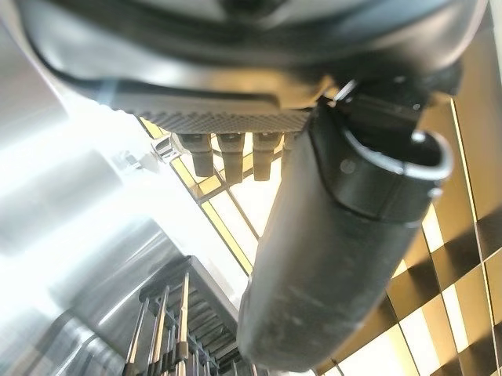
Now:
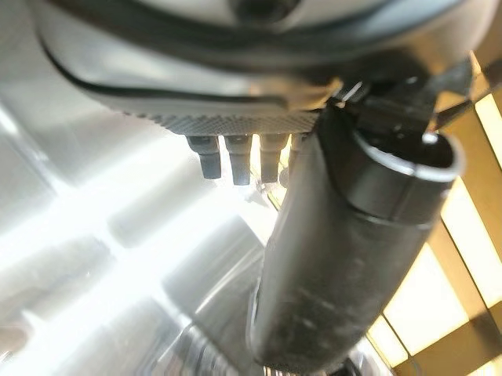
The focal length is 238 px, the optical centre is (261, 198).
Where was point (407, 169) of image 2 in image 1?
on the gripper
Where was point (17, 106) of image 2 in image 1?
out of view
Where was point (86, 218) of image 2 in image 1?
out of view
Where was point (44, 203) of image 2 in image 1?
out of view
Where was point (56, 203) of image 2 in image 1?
out of view
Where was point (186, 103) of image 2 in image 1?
on the gripper
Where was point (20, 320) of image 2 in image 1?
out of view
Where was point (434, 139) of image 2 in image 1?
on the gripper
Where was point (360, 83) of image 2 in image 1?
on the gripper
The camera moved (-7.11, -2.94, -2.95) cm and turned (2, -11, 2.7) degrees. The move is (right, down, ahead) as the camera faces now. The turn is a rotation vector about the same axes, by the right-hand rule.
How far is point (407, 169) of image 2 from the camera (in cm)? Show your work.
Match in image 1: it moves with the camera, so can't triangulate
Estimated depth ~ 4.7 cm
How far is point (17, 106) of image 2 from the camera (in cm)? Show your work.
Match in image 1: out of view, so can't triangulate
Estimated depth ~ 33.6 cm
